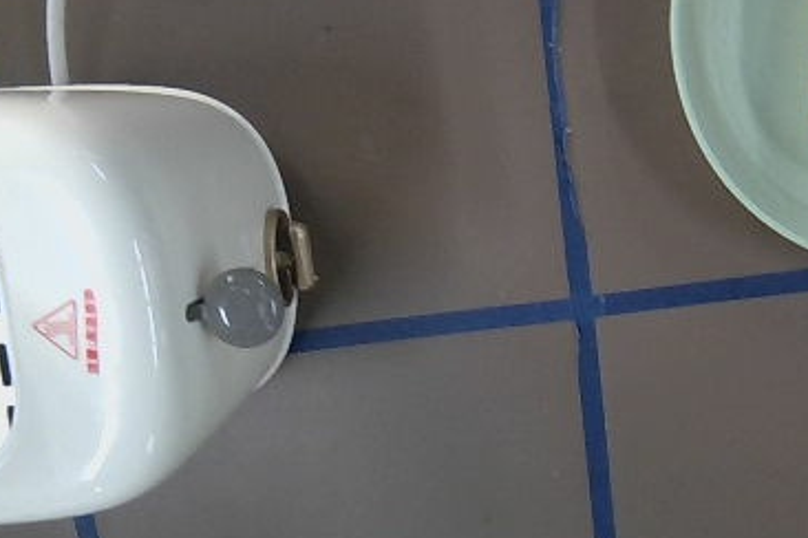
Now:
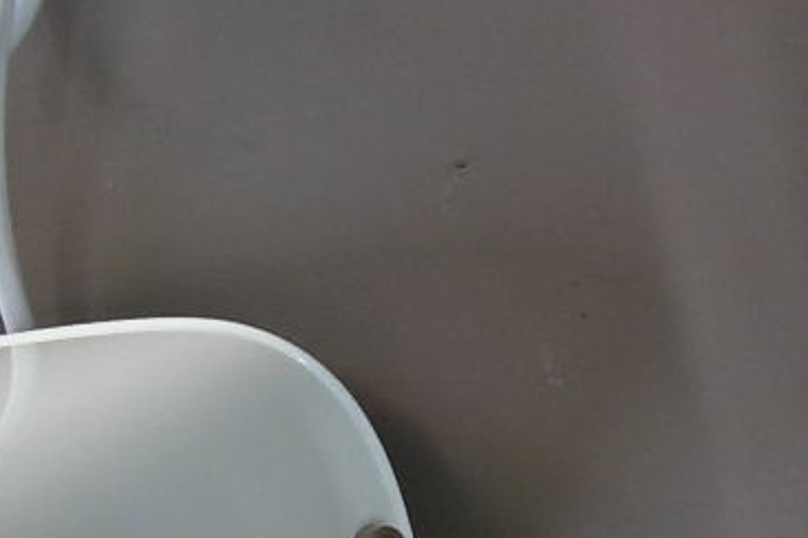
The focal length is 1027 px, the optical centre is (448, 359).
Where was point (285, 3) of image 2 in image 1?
out of view
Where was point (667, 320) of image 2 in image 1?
[434, 126]
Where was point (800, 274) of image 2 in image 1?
[503, 106]
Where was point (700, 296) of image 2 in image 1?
[452, 114]
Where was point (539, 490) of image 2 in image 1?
[358, 220]
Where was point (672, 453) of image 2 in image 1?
[432, 201]
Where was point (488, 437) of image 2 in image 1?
[332, 187]
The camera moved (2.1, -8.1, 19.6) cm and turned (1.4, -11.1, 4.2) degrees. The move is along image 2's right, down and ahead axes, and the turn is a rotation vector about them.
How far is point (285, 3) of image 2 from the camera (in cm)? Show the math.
Match in image 1: out of view, so can't triangulate
Depth ≈ 23.4 cm
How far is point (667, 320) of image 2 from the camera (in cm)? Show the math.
Match in image 1: (434, 126)
Lens distortion: small
Without the rotation = (434, 126) rotated by (-1.4, 11.1, -4.2) degrees = (618, 143)
Shift in y = 143 - 320 = -177 px
Pixels from centre = 143 - 359 = -216 px
Depth = (focal length × move down - pixels from centre × move ahead) / shift = (1027 × (-8.1) - (-216) × 19.6) / (-177) = (-8318.7 - (-4233.6)) / (-177) = -4085.1 / (-177) = 23.1 cm
